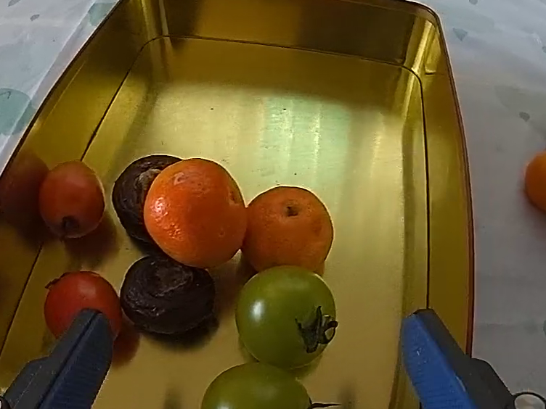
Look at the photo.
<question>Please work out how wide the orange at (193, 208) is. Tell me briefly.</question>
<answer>0.037 m or so.</answer>
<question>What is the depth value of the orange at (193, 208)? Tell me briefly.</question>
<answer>Roughly 0.150 m from the viewpoint.</answer>
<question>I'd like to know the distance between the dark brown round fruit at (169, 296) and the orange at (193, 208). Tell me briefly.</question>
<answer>roughly 0.035 m</answer>
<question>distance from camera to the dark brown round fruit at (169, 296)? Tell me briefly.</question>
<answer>About 0.159 m from the camera.</answer>
